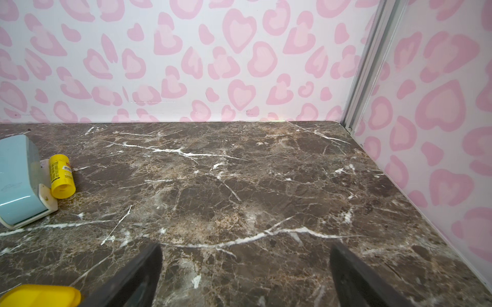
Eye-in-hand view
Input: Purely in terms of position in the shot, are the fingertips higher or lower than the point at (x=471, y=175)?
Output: lower
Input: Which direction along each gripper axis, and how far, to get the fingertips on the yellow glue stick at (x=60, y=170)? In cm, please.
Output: left: 29.5 centimetres, down: 5.6 centimetres and forward: 17.0 centimetres
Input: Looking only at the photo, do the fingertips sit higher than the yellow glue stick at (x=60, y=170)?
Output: no
